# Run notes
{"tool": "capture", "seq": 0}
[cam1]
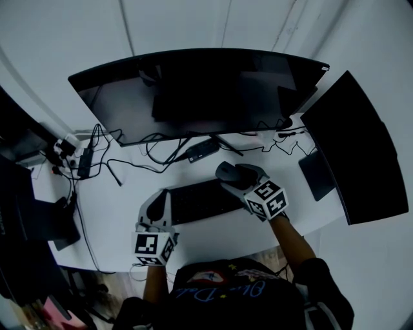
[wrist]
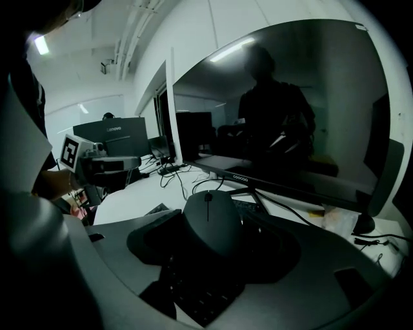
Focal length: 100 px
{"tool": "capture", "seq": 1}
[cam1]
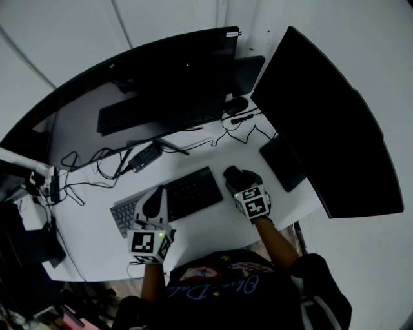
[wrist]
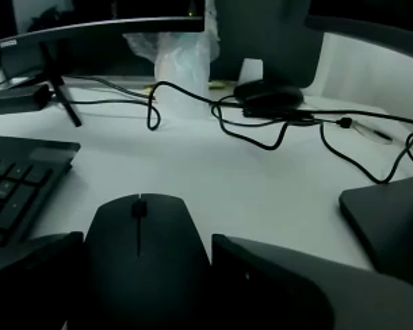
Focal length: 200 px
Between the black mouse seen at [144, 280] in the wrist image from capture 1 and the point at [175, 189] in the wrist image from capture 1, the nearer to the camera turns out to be the black mouse seen at [144, 280] in the wrist image from capture 1.
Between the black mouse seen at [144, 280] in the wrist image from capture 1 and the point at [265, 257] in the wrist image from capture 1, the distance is 0.052 m.
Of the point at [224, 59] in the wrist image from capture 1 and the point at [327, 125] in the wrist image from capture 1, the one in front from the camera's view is the point at [327, 125] in the wrist image from capture 1.
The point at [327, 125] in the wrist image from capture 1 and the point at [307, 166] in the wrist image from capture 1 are 0.114 m apart.
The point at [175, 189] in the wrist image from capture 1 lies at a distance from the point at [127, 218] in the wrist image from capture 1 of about 0.059 m.
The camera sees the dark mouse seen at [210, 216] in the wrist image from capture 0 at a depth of 0.082 m.
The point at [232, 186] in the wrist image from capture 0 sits 0.415 m from the camera.
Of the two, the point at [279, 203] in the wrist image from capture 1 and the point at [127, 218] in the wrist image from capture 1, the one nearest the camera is the point at [127, 218] in the wrist image from capture 1.
